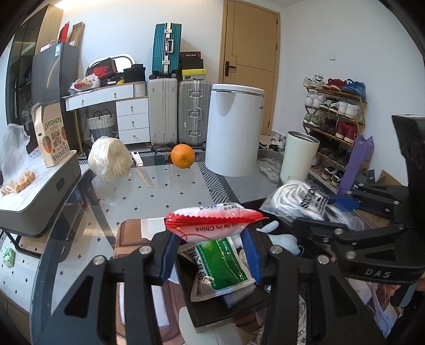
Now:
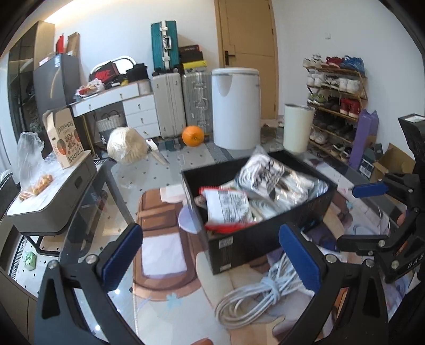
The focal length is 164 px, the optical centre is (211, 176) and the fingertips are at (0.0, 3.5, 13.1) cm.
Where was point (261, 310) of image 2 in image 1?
out of view
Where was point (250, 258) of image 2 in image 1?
[238, 319]
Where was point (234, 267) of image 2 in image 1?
[220, 327]
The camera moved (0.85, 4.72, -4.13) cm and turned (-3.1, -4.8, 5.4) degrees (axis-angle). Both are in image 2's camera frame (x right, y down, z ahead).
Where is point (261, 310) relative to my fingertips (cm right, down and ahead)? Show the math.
Match in image 1: out of view, so can't triangulate
Depth by eye ≈ 11.2 cm
Right of the camera ≈ 4.8 cm
Down from the camera ≈ 13.0 cm
Offset = (right, down, depth) - fingertips = (4.8, 13.0, 11.2) - (0.0, 3.5, 13.1) = (4.8, 9.5, -1.9) cm
Between the fingers? no
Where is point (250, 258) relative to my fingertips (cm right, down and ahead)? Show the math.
Match in image 1: (238, 319)
Lens distortion: too large to triangulate
Depth by eye ≈ 16.9 cm
Right of the camera ≈ 4.5 cm
Down from the camera ≈ 9.6 cm
Offset = (right, down, depth) - fingertips = (4.5, 9.6, 16.9) - (0.0, 3.5, 13.1) = (4.5, 6.1, 3.8) cm
Between the fingers? no
